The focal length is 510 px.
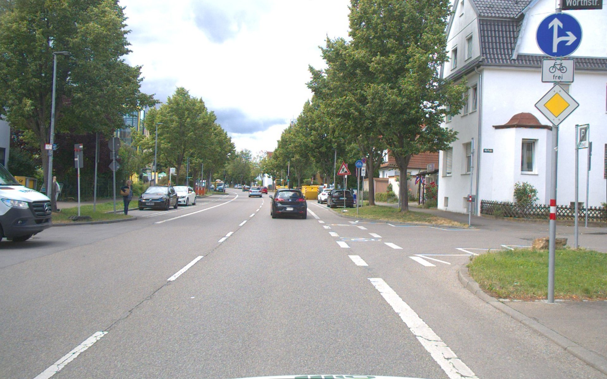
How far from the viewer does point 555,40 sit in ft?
22.8

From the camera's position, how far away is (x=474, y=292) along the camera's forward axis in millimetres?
7732

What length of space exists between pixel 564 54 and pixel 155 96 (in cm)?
1736

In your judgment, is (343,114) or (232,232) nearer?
(232,232)

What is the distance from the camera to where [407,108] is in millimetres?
24917

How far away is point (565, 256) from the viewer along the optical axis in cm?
1096

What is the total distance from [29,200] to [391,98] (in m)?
16.3

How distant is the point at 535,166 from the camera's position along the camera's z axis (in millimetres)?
26285

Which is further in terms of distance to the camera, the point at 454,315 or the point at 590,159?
the point at 590,159

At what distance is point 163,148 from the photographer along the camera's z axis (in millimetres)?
45716

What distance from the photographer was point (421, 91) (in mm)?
25014

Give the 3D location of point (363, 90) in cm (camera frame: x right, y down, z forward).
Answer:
(283, -473, 2647)

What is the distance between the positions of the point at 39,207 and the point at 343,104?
1574 cm

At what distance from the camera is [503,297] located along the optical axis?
23.6 ft

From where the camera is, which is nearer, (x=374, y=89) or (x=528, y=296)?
(x=528, y=296)

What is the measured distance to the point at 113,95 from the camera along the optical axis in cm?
2031

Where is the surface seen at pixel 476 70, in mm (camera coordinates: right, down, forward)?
(8801, -5825, 26796)

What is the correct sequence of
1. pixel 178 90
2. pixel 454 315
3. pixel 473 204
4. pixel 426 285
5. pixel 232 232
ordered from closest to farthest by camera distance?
pixel 454 315, pixel 426 285, pixel 232 232, pixel 473 204, pixel 178 90

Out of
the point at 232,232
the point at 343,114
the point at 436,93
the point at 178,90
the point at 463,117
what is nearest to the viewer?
the point at 232,232

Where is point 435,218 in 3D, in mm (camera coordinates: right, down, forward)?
(6248, 1490, 25184)

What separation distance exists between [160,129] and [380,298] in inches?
1698

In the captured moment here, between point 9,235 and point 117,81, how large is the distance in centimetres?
1094

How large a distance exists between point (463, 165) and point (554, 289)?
22.9 metres
